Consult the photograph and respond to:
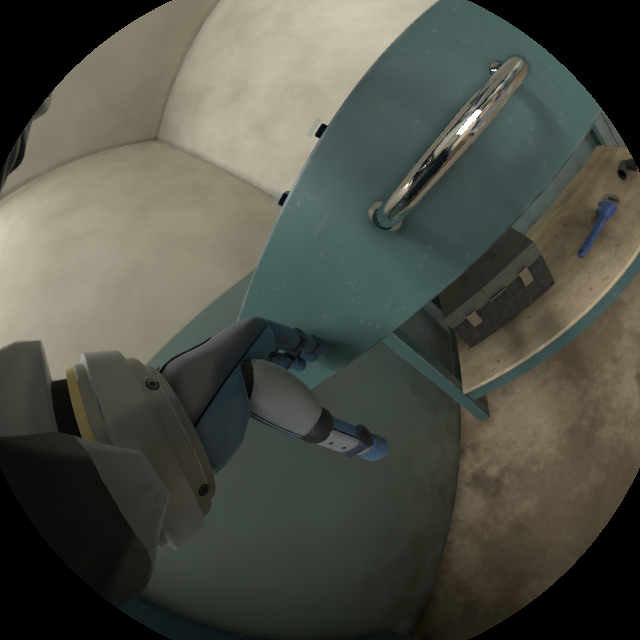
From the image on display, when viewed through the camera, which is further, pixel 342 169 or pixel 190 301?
pixel 190 301

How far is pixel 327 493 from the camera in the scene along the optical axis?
345 millimetres

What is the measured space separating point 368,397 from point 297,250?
19.96 inches

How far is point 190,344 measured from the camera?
0.394 m

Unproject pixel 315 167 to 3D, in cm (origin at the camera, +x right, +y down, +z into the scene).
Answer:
(-0.3, -9.0, 10.3)

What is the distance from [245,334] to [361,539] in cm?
54.8

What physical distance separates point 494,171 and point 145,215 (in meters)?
0.871

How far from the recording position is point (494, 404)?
0.594 meters

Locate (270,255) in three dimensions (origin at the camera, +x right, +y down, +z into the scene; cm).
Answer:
(-3.8, -4.9, 15.4)

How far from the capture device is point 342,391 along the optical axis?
0.522 m

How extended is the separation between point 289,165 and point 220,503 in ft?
4.098

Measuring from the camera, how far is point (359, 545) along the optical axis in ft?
0.917

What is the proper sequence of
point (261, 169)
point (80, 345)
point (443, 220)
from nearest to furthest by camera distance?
point (443, 220), point (80, 345), point (261, 169)

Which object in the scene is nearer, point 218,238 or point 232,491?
point 232,491

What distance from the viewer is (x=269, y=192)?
979 millimetres

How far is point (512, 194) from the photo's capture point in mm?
67

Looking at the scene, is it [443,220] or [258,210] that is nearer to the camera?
[443,220]

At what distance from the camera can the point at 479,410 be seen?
57.0 centimetres

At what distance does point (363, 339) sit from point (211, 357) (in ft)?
0.417

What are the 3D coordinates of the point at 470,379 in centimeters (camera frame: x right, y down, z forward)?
(49.2, 19.4, 55.4)

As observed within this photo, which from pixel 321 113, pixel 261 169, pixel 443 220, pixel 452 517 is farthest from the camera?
pixel 261 169

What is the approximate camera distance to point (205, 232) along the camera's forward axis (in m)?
0.597

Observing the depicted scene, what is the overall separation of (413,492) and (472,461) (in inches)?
12.34
